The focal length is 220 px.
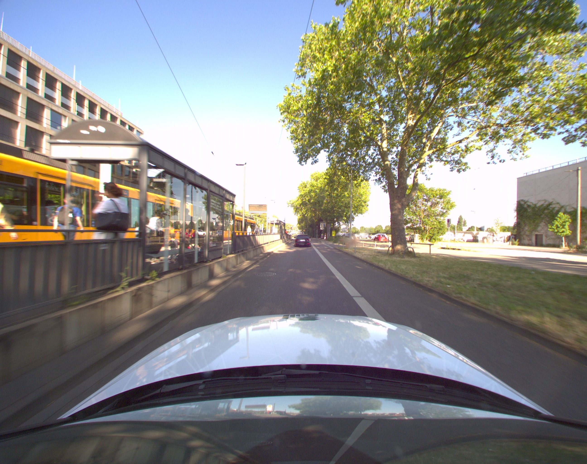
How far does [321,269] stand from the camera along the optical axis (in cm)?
898

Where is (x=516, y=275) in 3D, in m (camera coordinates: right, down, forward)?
(6.80, 1.37, 6.84)

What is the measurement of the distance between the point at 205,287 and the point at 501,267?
35.4 ft

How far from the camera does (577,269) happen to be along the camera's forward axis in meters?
8.55

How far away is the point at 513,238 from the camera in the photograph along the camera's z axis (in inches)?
1507

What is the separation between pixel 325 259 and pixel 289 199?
46.9 m

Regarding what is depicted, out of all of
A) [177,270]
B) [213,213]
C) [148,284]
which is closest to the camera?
[148,284]

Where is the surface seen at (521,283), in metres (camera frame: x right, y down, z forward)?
(6.02, 1.39, 5.91)

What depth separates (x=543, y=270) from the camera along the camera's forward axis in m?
8.14

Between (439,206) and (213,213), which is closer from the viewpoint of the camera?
(213,213)

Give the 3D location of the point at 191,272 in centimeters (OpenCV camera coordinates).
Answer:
(-270, 105, 560)

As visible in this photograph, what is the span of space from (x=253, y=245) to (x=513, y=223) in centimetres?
5986

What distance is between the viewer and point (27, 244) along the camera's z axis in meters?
2.33

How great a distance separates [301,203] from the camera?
181 feet

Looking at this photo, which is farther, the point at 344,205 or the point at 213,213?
the point at 344,205

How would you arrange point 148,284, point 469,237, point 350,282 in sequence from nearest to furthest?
point 148,284, point 350,282, point 469,237

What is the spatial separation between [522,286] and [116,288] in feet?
29.0

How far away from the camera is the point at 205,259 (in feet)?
22.1

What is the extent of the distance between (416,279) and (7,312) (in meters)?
7.64

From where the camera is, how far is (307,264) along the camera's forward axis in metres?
10.4

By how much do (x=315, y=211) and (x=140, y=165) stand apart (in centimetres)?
5684

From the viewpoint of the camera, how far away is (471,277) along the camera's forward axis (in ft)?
22.0

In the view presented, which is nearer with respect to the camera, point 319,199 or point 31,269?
point 31,269
